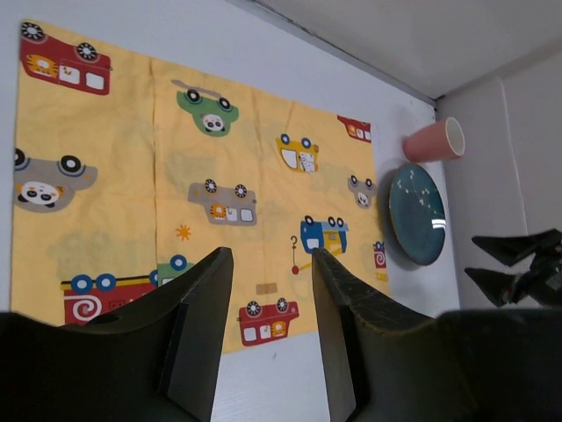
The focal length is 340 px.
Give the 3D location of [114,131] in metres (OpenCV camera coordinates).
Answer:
(-0.186, -0.093, 0.377)

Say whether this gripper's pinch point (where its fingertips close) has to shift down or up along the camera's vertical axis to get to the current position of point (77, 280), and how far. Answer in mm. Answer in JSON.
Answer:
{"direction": "down", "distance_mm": 47}

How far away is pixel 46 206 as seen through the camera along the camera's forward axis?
326mm

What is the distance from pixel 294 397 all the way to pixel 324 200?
298 millimetres

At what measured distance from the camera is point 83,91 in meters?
0.36

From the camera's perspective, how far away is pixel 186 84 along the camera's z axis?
1.456ft

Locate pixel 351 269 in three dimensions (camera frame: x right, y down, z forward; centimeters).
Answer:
(11.7, 9.2, 58.9)

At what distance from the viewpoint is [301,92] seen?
22.94 inches

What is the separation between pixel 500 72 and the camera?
82.7 cm

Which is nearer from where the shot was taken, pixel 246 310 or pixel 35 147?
pixel 35 147

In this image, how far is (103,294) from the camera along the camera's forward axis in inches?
13.54

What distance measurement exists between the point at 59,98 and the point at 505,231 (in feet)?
2.95

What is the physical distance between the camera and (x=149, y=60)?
0.42 meters

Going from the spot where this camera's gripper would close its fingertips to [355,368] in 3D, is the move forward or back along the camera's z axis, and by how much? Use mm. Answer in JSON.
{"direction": "back", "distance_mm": 87}

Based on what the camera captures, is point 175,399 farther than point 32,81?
No

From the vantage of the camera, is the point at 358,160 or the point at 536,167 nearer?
the point at 358,160

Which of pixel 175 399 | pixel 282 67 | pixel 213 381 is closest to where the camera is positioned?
pixel 175 399

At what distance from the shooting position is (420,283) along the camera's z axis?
2.375 feet

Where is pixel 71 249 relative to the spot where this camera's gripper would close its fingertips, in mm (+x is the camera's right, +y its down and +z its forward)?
(-201, 16, 184)

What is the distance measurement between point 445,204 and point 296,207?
52.6 centimetres

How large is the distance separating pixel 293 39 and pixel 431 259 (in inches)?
20.06

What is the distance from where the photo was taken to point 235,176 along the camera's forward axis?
1.535 feet

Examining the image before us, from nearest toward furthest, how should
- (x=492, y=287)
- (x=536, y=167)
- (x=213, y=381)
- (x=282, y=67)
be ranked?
(x=213, y=381) < (x=282, y=67) < (x=492, y=287) < (x=536, y=167)

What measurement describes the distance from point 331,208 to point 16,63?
44.3 centimetres

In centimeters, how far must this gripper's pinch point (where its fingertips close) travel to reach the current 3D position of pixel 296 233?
37.2

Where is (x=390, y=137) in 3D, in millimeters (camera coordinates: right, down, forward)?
(230, -168, 738)

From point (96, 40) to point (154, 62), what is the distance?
0.212 ft
